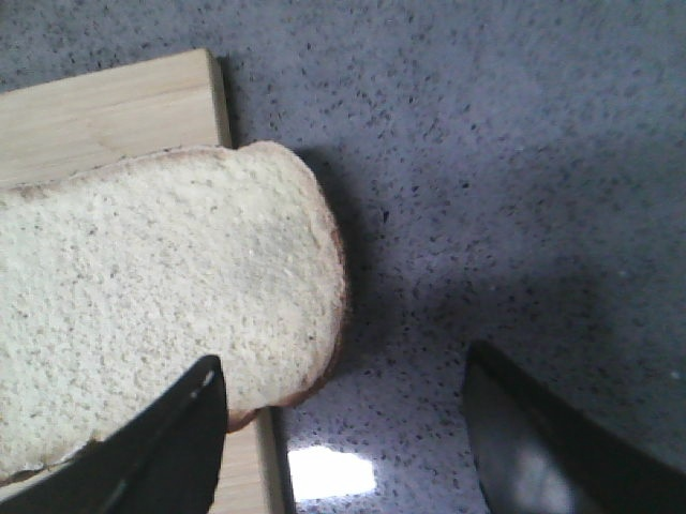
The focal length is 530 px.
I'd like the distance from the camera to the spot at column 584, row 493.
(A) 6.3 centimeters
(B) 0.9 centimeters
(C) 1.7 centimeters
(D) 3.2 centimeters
(A)
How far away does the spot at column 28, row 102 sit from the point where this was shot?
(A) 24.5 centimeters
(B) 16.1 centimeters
(A)
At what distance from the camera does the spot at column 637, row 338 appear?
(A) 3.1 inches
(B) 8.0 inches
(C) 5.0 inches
(B)
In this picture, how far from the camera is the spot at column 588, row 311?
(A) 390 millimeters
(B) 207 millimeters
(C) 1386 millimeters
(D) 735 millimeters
(B)
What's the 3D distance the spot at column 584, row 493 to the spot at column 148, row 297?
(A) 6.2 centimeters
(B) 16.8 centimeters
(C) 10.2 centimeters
(B)
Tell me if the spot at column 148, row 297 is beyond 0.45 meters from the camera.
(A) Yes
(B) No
(B)
